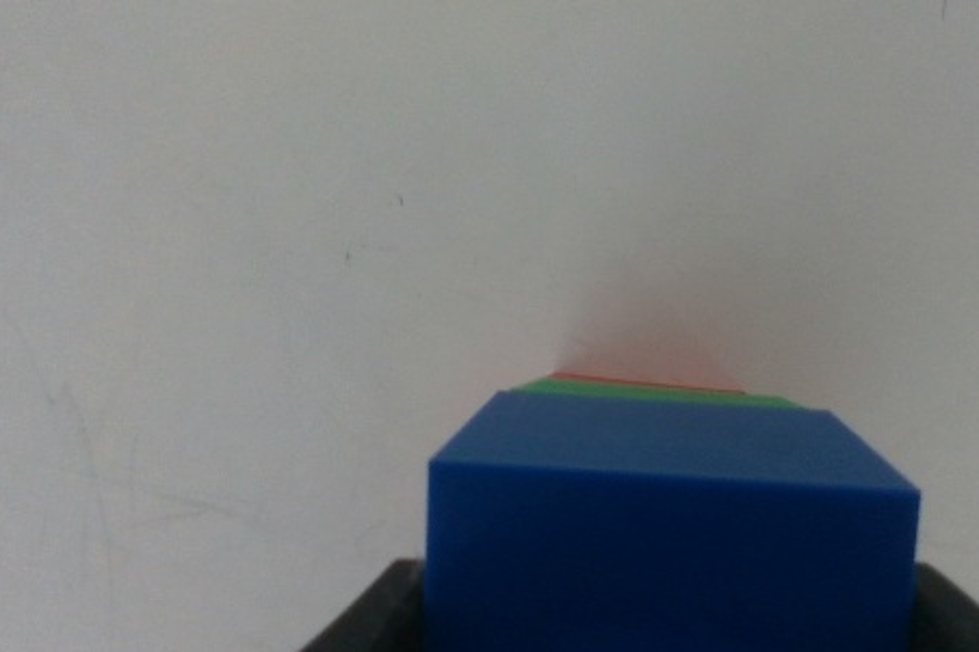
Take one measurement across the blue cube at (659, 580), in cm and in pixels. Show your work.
Real size ~ 5.2 cm
Endpoints: (425, 576), (910, 585)
Size in the image = sqrt((910 - 425)**2 + (585 - 576)**2) = 485 px
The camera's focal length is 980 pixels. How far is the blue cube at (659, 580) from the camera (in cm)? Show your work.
Depth = focal length * real size / size in the image = 980 * 5.2 / 485 = 10.5 cm
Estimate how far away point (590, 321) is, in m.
0.230
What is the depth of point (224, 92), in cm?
23.1
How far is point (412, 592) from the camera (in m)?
0.106
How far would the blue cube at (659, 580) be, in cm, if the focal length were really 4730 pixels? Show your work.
Depth = focal length * real size / size in the image = 4730 * 5.2 / 485 = 50.7 cm
